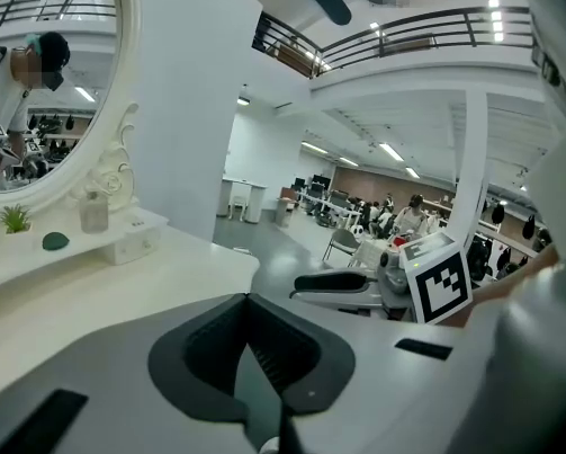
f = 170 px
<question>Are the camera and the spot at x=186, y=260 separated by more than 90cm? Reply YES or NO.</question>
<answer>NO.</answer>
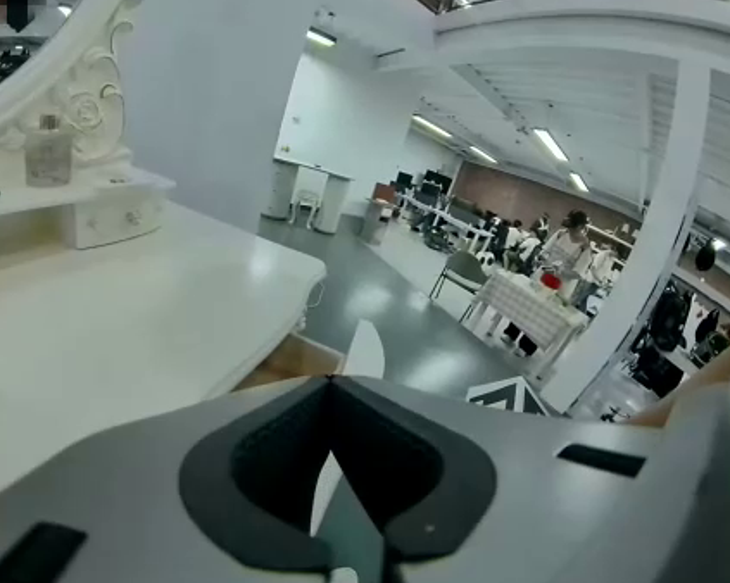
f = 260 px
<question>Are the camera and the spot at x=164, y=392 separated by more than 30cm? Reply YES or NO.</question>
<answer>NO.</answer>
